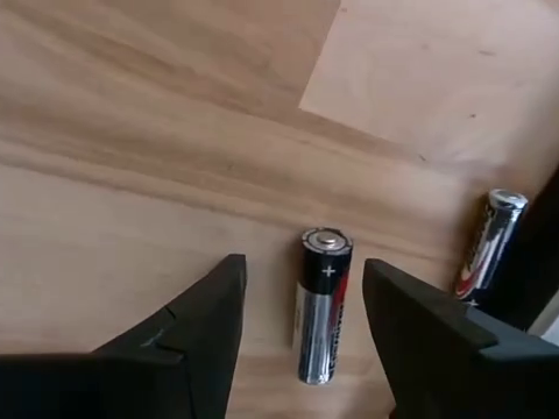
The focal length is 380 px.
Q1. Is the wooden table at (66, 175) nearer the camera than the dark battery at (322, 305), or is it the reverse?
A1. the wooden table

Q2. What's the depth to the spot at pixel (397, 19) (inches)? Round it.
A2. 4 in

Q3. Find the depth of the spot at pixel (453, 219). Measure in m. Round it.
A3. 0.13 m

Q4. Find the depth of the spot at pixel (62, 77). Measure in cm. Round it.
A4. 7 cm

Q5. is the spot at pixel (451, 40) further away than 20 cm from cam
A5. no

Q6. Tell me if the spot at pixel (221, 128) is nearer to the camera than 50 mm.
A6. no

